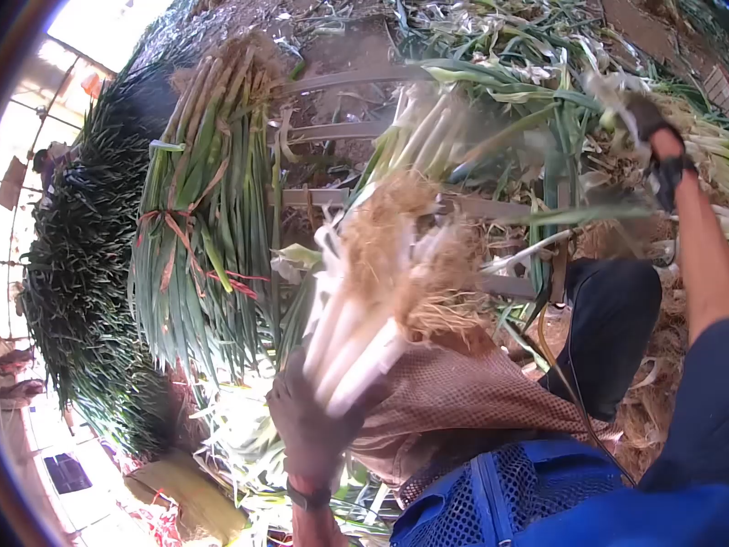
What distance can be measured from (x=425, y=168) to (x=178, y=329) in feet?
2.300

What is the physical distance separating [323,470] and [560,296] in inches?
20.37

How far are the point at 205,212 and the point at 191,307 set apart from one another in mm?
238

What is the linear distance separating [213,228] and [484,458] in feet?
2.236

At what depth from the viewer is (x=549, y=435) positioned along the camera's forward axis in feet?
0.920

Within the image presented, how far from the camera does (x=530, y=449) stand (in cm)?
22.1

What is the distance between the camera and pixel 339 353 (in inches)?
11.13

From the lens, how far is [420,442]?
0.339m

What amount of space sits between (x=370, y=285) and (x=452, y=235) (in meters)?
0.089

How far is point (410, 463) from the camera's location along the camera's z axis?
0.346 meters

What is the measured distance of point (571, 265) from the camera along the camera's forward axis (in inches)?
20.95

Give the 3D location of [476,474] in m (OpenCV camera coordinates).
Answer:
(0.102, 0.197, 0.203)

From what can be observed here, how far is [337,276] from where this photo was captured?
0.248 metres

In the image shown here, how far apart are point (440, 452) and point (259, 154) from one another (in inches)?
30.25

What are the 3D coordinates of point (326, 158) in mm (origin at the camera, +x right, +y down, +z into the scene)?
(-143, -403, 924)

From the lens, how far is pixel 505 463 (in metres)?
0.206

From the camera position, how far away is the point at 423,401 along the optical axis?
36.7 centimetres

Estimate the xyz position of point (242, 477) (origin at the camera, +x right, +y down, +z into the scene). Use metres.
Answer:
(-0.589, 0.908, 0.922)
